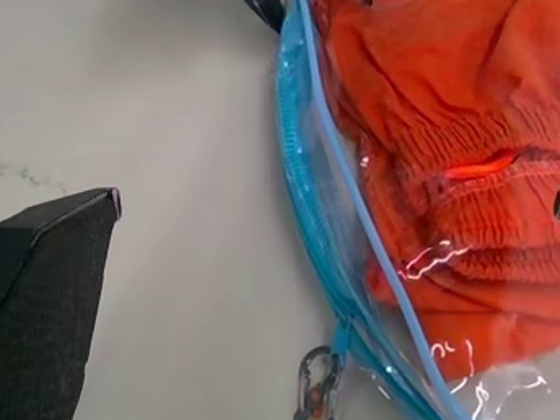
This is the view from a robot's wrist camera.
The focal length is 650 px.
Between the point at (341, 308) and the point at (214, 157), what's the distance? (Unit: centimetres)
8.9 centimetres or so.
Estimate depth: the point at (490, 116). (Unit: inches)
It's roughly 9.7 inches from the lens.
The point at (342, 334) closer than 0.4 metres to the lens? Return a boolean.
true
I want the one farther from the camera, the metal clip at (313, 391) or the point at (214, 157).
The point at (214, 157) is deeper.
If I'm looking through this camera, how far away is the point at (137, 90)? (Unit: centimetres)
29.7 centimetres.
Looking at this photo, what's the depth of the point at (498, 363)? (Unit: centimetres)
It's 20.8 centimetres away.
